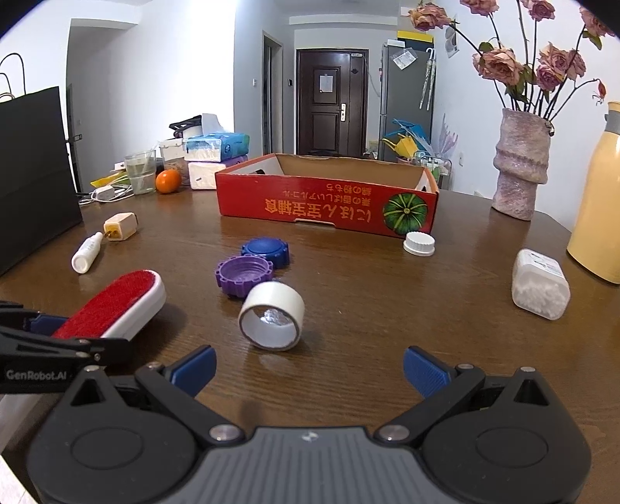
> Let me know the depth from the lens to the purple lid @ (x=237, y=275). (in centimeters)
26.8
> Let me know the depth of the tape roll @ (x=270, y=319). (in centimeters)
22.0
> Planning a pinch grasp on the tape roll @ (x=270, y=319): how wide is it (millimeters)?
42
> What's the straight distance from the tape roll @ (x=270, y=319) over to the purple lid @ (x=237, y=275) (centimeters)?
7.0
